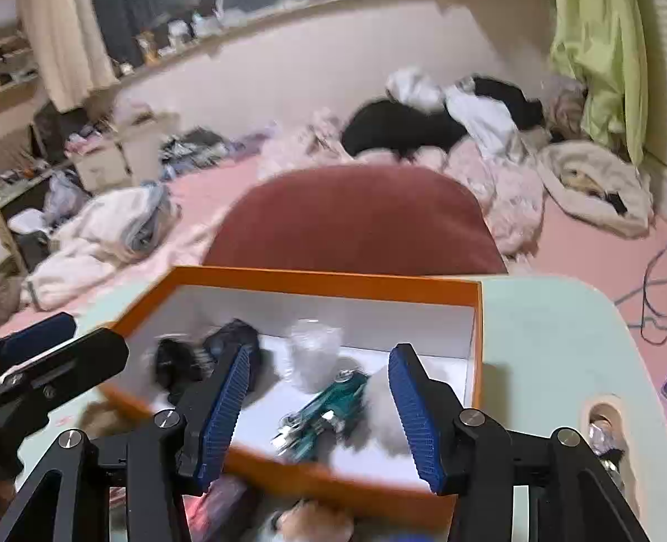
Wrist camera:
How far away from the viewer does the box at (x=352, y=486) sit, in cm?
10.7 centimeters
what is distance of the surface at (x=492, y=47) to the camera
Measure in cm.
95.9 centimeters
In this image, is the surface at (x=162, y=47) over 60 centimeters away from the camera?
yes
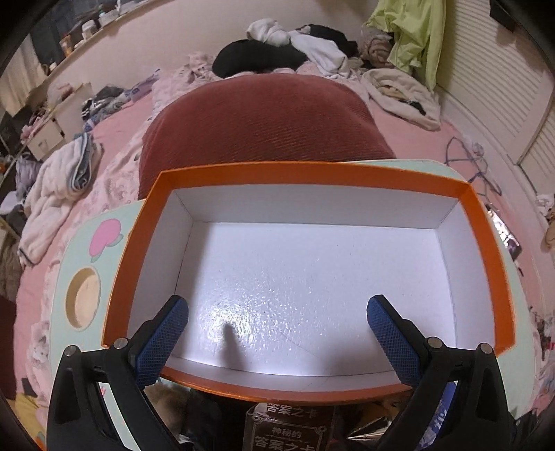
How far away from the viewer does the empty box at (x=305, y=288) sit, in cm?
14.9 centimeters
what is distance of the surface at (x=198, y=139) to the camera
Measure in cm.
20.5 centimeters
In this image, is the surface at (x=144, y=116) over 51 centimeters away from the camera?
yes
